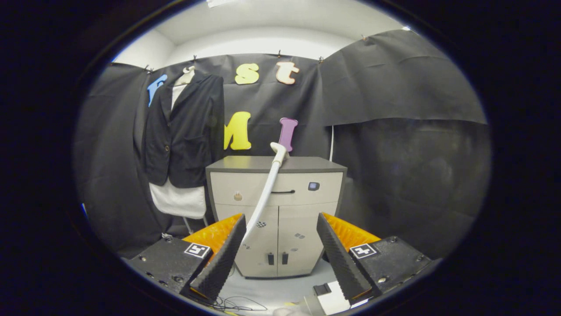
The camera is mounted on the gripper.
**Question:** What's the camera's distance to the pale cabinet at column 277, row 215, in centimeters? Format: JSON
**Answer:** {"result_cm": 53.6}

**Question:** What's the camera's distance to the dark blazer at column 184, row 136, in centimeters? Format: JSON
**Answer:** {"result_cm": 51.1}

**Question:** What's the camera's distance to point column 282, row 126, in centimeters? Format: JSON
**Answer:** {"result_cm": 107.7}

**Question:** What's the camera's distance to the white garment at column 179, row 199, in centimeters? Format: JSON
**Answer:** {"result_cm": 51.2}

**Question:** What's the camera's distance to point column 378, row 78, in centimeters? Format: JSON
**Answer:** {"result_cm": 43.0}

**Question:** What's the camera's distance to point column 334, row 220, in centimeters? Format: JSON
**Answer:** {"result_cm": 12.4}

